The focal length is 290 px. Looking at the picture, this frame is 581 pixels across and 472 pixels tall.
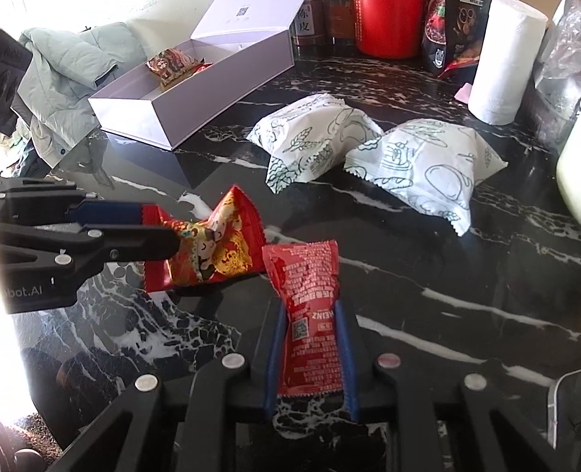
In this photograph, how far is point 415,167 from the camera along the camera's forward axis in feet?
0.481

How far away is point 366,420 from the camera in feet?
0.211

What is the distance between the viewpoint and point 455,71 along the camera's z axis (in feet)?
0.859

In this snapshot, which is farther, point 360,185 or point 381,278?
point 360,185

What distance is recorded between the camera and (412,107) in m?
0.255

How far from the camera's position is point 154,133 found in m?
0.263

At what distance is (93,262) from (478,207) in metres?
0.226

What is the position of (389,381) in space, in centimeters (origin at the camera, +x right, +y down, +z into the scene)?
(2.7, 4.1, 7.0)

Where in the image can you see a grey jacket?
[73, 72]

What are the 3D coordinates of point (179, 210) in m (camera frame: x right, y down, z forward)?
(-0.086, -0.019, 0.212)

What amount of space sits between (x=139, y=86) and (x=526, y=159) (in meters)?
0.539

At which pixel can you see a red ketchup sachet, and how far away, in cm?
(311,309), 12.3 cm

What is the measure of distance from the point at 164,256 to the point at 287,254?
6.4 centimetres

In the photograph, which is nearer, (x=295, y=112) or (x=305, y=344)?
(x=305, y=344)

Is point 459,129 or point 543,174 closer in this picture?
point 459,129

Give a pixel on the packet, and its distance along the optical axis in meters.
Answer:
(213, 248), 0.160 meters

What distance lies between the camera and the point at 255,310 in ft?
0.501

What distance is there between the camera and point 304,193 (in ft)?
0.656

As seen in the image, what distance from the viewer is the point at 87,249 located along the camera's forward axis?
0.320 feet

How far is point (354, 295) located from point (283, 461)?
94mm
